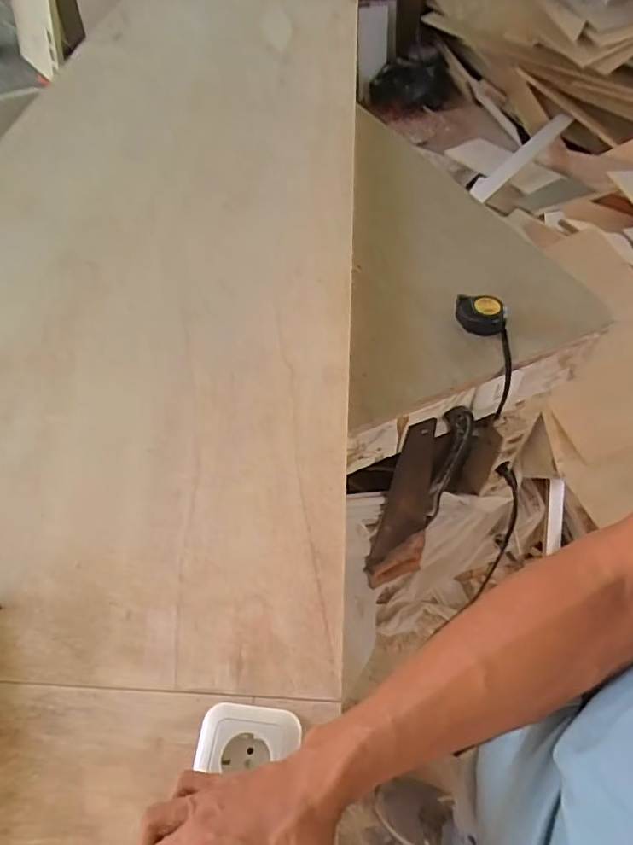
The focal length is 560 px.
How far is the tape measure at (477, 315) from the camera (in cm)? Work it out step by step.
Endpoints: (455, 315), (505, 316)
Real size ≈ 7.0 cm
Size in the image = √((505 − 455)² + (316 − 315)²) = 50 px
Distance from the camera = focal length × real size / size in the image = 560 × 7.0 / 50 = 78.4 cm
